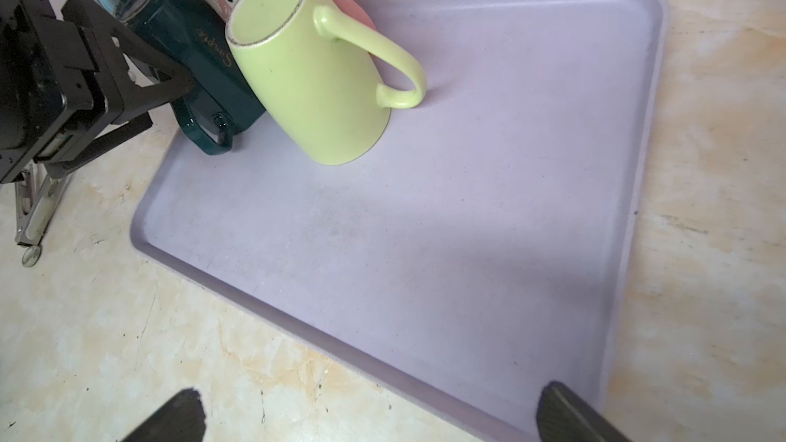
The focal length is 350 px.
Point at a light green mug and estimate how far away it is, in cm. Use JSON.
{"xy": [299, 46], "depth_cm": 19.4}
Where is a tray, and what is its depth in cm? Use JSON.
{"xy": [437, 258], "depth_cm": 21.8}
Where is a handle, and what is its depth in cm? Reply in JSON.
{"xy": [337, 27], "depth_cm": 19.4}
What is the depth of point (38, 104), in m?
0.186
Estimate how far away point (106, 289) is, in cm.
33.2
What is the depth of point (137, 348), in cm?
28.8
